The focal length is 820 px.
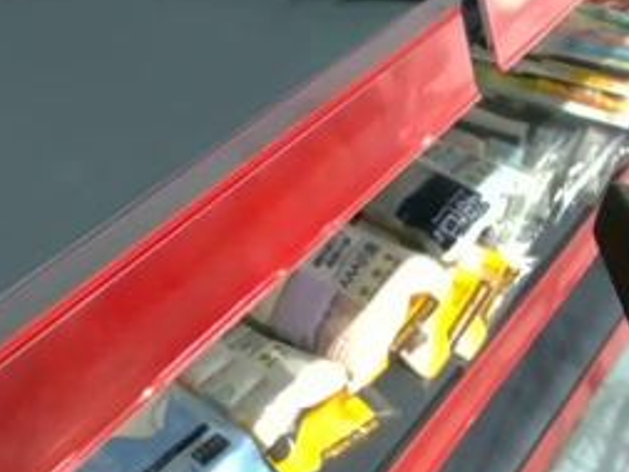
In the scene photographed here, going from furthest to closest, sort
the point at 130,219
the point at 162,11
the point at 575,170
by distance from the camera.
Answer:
the point at 575,170 → the point at 162,11 → the point at 130,219

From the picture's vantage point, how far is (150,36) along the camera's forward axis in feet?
0.96

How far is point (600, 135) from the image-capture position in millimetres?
937

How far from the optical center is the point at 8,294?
19.8 centimetres

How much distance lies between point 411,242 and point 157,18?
0.45 metres

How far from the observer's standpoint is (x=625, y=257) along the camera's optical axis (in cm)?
12.3

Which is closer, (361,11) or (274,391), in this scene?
(361,11)

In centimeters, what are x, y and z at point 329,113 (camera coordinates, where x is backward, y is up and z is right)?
(-27.6, 4.1, 0.4)

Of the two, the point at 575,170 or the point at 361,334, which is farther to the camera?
the point at 575,170

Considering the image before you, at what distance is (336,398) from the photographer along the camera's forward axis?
66.8 cm

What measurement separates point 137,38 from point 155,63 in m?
0.02

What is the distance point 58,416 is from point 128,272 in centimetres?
4.2

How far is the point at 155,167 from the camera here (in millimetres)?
237

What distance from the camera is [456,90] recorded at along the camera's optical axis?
33.3 centimetres

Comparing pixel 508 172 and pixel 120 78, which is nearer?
pixel 120 78

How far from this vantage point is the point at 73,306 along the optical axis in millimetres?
204

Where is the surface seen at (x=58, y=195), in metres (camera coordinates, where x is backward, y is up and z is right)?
(-0.226, 0.012, -0.074)

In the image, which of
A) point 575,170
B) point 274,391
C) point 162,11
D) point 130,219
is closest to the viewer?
point 130,219

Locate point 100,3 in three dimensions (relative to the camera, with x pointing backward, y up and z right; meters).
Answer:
(-0.313, 0.091, -0.085)

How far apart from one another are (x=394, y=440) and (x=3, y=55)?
481 millimetres

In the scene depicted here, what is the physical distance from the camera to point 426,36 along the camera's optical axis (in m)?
0.31

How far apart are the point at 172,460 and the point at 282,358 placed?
4.97 inches

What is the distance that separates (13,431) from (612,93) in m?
0.94
